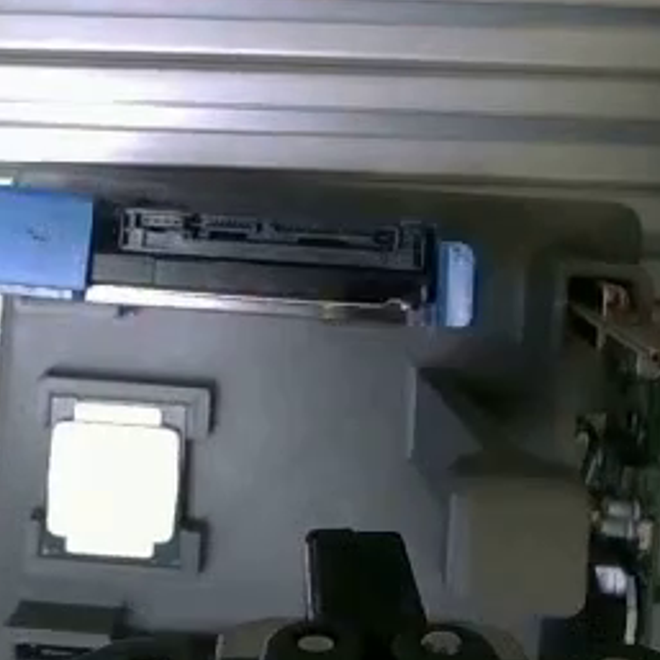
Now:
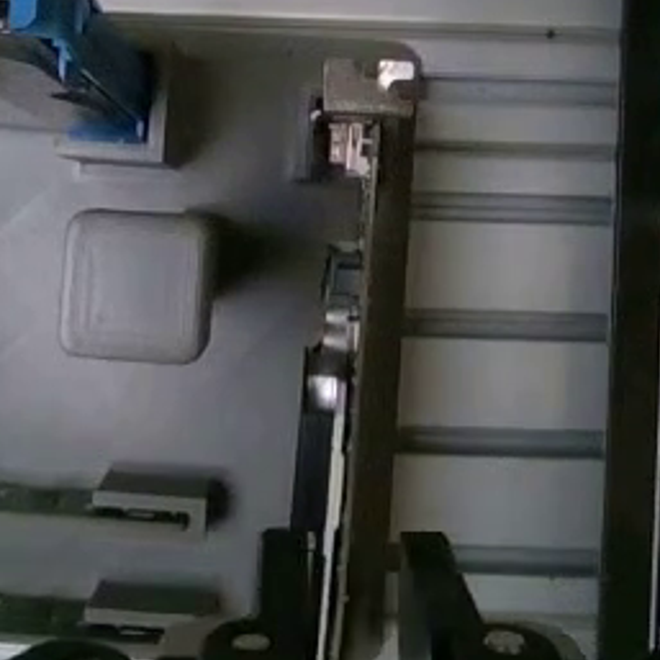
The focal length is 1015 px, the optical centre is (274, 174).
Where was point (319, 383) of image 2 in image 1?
[602, 572]
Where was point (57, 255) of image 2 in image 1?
[290, 412]
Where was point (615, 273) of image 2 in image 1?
out of view
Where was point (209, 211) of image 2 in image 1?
[438, 369]
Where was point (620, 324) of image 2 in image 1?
out of view
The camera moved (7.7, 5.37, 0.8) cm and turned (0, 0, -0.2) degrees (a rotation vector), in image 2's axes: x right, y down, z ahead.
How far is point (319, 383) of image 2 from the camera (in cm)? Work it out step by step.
In image 1: (602, 572)
Lens distortion: small
With the camera's turn undone = (602, 572) rotated by (0, 0, 0.2) degrees = (601, 573)
Parallax in x = 601 − 319 = 282 px
Pixels from centre = 601 − 274 = 327 px
Depth = (focal length × move right − pixels from centre × move ahead) / parallax = (1015 × 7.7 − 327 × 0.8) / 282 = (7815.5 − 261.6) / 282 = 7553.9 / 282 = 26.8 cm
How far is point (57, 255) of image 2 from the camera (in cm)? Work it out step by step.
In image 1: (290, 412)
Lens distortion: small
With the camera's turn undone = (290, 412) rotated by (0, 0, 0.2) degrees = (289, 412)
Parallax in x = 289 − 57 = 232 px
Pixels from centre = 289 − 274 = 15 px
Depth = (focal length × move right − pixels from centre × move ahead) / parallax = (1015 × 7.7 − 15 × 0.8) / 232 = (7815.5 − 12) / 232 = 7803.5 / 232 = 33.6 cm
